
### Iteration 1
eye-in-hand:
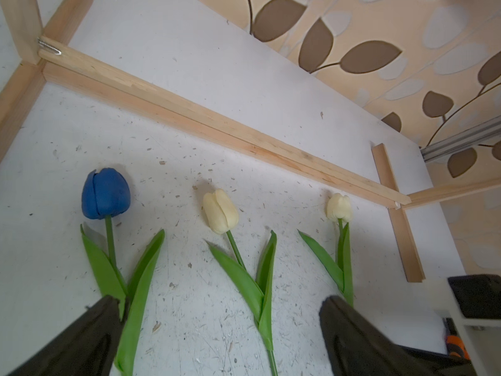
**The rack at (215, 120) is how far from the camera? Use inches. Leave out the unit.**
9.5


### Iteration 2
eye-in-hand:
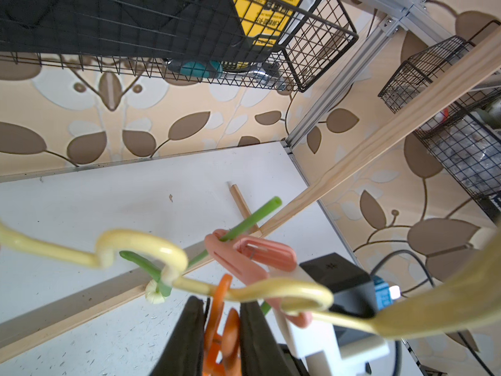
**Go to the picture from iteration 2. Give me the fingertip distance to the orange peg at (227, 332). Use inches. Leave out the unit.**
0.9

